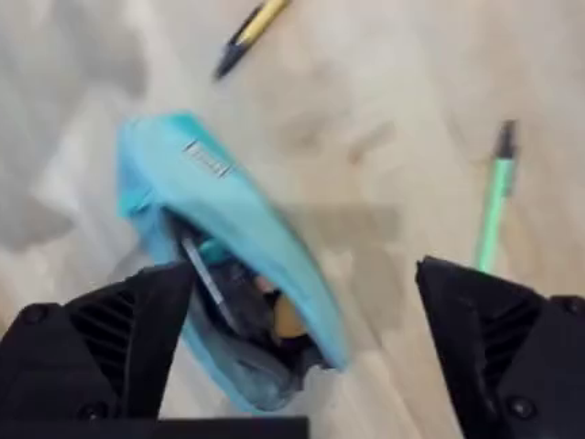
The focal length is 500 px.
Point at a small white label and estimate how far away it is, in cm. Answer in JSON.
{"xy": [218, 168], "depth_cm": 35.3}
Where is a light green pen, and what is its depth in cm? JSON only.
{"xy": [504, 160], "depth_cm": 41.6}
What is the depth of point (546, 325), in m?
0.134
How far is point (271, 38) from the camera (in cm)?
39.2
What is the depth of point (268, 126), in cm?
39.9
